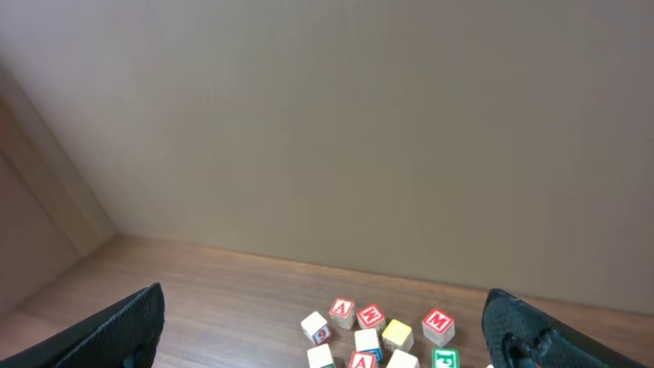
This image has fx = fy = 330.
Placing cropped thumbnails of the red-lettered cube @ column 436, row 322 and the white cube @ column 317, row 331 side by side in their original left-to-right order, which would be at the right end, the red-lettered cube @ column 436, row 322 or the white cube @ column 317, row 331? The red-lettered cube
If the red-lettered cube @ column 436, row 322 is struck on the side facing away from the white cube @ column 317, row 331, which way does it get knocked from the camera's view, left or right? Left
